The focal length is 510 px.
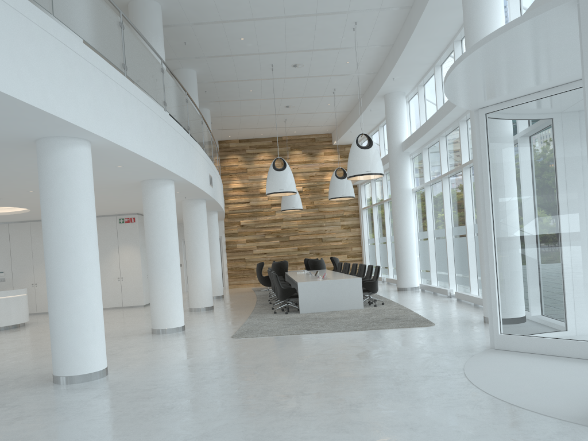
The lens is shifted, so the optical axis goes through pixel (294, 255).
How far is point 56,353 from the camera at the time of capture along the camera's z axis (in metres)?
6.41

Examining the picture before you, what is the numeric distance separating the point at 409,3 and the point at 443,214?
5.49 meters

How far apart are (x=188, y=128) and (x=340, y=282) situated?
16.1ft

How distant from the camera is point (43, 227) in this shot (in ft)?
21.1

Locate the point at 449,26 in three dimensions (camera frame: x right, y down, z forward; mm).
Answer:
(3415, -5036, 11195)

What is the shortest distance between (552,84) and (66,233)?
6022mm

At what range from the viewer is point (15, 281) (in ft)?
54.9

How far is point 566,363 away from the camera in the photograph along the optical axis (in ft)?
18.5

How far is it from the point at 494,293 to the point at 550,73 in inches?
106

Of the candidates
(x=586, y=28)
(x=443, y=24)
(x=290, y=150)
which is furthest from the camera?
(x=290, y=150)

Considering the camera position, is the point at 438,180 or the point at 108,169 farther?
the point at 438,180

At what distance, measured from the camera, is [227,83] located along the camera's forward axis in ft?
50.7

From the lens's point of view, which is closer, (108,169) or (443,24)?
(108,169)

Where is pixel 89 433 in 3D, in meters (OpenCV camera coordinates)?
(-1.78, 1.55, 4.43)

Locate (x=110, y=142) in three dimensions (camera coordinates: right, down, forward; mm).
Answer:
(-2478, -1528, 6878)

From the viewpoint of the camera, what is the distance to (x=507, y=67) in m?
5.05

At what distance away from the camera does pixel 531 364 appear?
224 inches

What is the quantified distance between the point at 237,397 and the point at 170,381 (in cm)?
126

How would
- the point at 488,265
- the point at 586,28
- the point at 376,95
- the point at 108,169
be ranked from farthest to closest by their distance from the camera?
1. the point at 376,95
2. the point at 108,169
3. the point at 488,265
4. the point at 586,28

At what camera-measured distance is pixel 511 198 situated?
6.35 metres

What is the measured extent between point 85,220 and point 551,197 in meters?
5.72

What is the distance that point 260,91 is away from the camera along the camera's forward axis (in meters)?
16.4

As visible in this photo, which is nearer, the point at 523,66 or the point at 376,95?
the point at 523,66
